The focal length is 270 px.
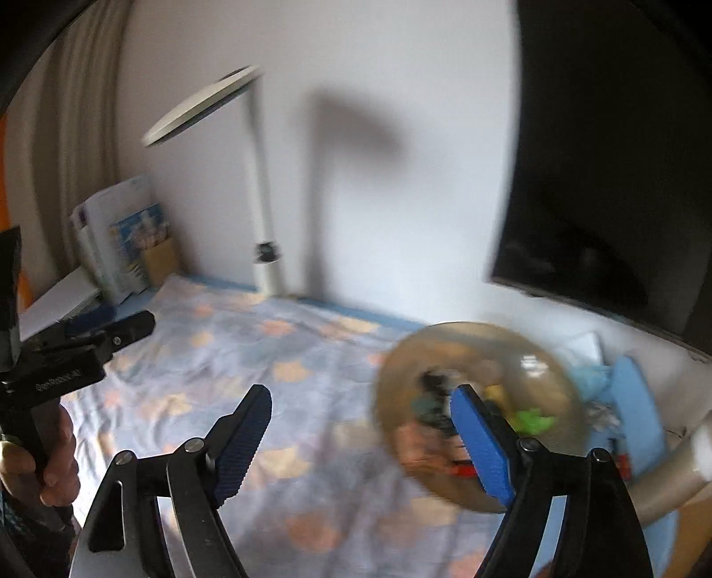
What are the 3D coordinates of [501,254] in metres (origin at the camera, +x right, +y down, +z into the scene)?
(0.166, -0.069, 0.284)

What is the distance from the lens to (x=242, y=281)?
58.6 centimetres

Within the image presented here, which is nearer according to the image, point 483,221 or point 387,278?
point 483,221

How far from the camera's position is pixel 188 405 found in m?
0.318

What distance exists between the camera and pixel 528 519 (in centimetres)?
4.0

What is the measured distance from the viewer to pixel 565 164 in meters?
0.194

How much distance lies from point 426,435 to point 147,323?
27.5 cm

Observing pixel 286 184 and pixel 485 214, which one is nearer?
pixel 485 214

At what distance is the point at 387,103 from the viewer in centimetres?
30.7

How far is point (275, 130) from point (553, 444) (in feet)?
2.036

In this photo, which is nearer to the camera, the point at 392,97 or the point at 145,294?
the point at 392,97

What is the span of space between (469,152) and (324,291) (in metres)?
0.357

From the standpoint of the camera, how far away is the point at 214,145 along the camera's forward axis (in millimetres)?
422

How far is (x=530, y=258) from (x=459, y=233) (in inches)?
5.39

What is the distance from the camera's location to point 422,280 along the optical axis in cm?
44.8

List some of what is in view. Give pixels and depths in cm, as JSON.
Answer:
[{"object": "translucent brownish bowl", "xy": [489, 347], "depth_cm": 37.5}]

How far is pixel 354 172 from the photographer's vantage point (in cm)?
38.5

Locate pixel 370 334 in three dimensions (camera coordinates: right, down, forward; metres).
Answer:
(0.019, 0.033, 0.446)
